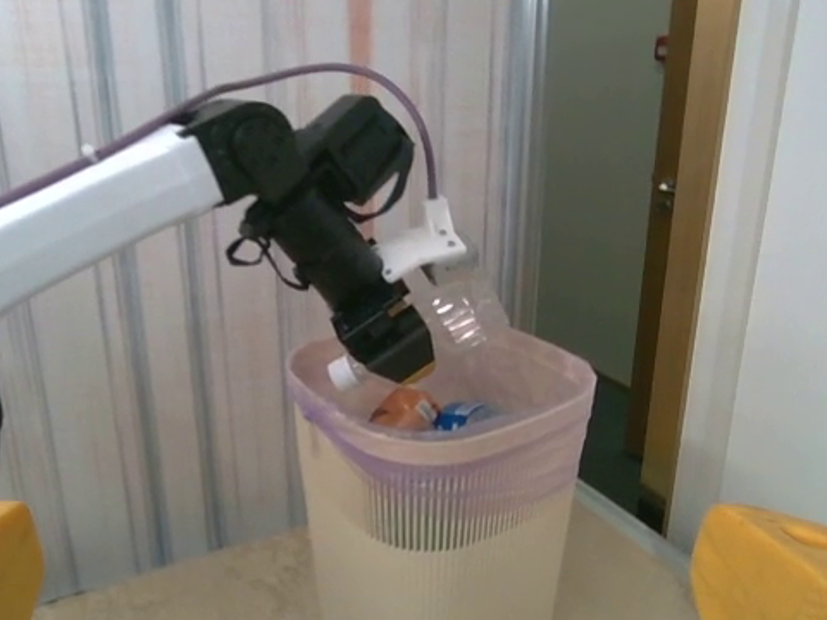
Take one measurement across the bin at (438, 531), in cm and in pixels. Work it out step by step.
Physical size ~ 24.7 cm
Edge pixels: (310, 529), (569, 512)
Size in the image = sqrt((569 - 310)**2 + (529 - 512)**2) = 260 px
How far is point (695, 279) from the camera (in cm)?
82.5
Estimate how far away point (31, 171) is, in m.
0.696
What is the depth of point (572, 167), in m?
2.820
